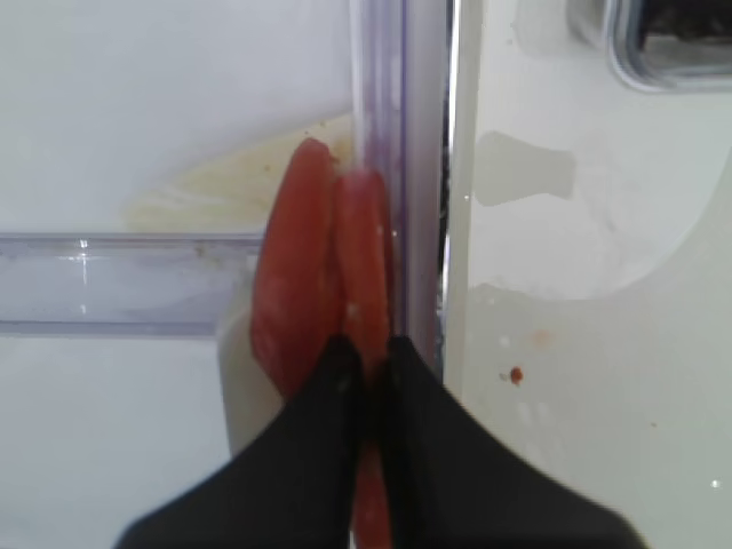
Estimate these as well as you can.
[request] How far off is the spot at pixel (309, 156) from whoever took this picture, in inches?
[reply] Depth: 5 inches.
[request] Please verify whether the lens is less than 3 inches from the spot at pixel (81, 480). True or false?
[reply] false
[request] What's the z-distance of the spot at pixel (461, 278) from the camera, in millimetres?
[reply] It's roughly 169 millimetres from the lens.
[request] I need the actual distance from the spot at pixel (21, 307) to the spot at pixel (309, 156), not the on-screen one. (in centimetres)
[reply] Around 12 centimetres, point to point.
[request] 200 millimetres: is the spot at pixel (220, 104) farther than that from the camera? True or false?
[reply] false
